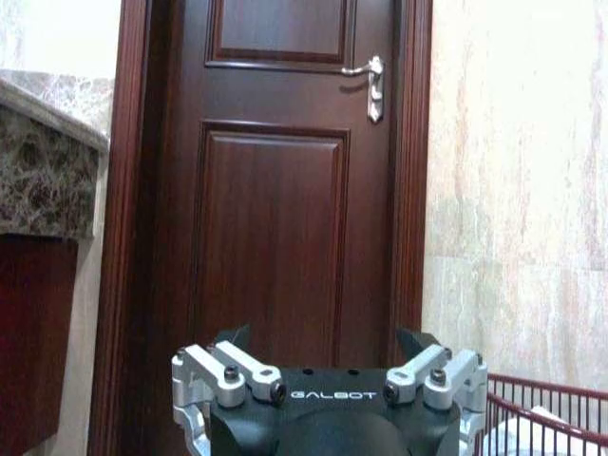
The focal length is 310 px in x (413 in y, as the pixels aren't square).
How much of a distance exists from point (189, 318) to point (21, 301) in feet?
1.18

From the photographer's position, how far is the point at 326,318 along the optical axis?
870 mm

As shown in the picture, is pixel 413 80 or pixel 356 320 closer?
pixel 413 80

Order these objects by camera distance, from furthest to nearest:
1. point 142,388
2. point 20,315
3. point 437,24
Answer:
point 142,388 → point 437,24 → point 20,315

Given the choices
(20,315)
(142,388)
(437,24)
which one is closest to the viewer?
(20,315)

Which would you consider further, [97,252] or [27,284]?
[97,252]

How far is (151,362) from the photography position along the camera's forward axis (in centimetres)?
87.5

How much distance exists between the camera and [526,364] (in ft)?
2.40

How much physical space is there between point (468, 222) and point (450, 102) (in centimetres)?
23.2

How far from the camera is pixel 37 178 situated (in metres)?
0.62

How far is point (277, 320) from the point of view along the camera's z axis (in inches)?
34.45

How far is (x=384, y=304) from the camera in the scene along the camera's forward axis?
823 mm

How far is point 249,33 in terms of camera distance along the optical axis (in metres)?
0.91

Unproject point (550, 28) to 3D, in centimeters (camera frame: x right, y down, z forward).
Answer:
(60.9, -38.9, 77.9)

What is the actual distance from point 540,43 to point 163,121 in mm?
1015

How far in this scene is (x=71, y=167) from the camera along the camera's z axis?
70.4 cm

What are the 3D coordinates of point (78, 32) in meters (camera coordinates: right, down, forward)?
(-0.625, -0.409, 0.837)

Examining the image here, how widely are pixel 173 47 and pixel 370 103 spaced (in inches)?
23.28

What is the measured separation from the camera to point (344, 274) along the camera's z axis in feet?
2.86

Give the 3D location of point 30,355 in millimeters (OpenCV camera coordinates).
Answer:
(-626, 206, 697)

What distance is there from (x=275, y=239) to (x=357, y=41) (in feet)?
1.61

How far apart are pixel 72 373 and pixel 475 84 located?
1175 millimetres

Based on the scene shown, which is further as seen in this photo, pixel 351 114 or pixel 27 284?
pixel 351 114
